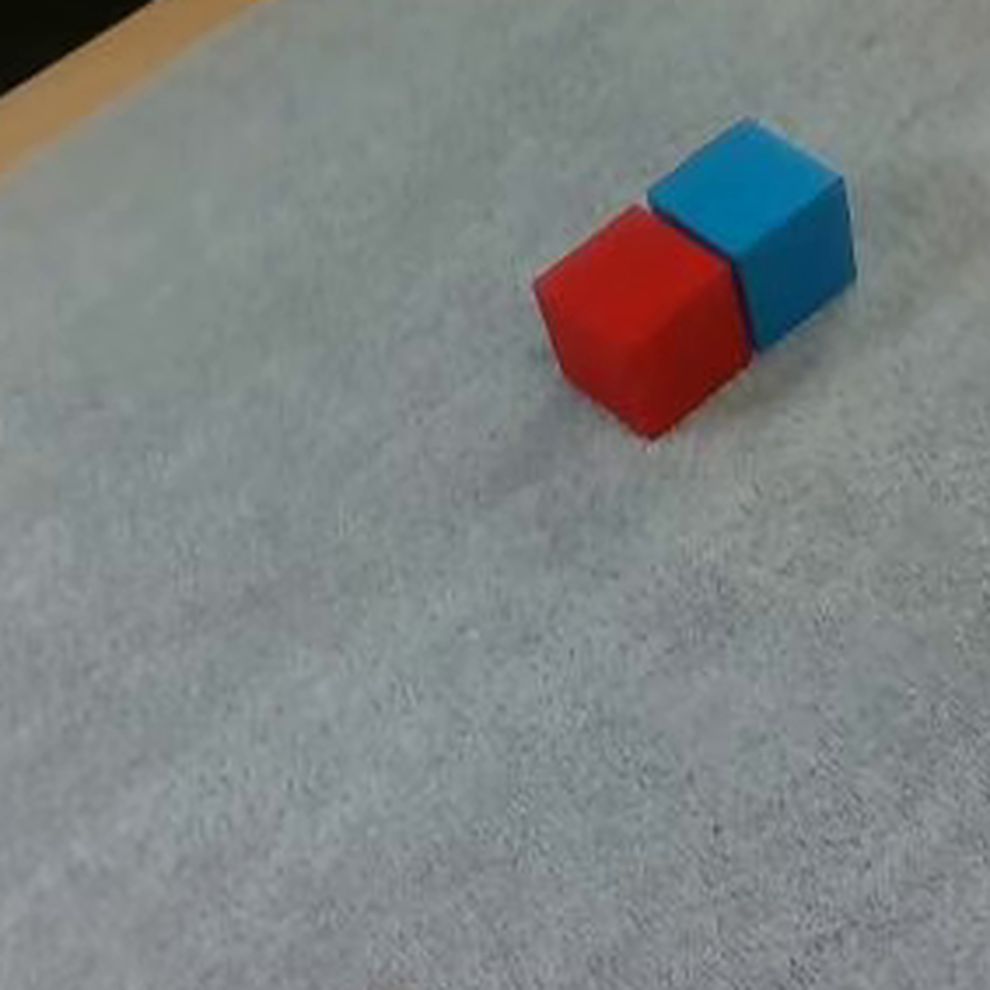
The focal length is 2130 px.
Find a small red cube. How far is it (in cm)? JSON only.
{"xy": [638, 309], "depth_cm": 54.5}
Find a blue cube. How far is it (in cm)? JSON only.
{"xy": [753, 197], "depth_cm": 56.2}
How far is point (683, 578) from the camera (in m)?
0.538
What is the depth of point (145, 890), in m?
0.508
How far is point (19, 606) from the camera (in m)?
0.572
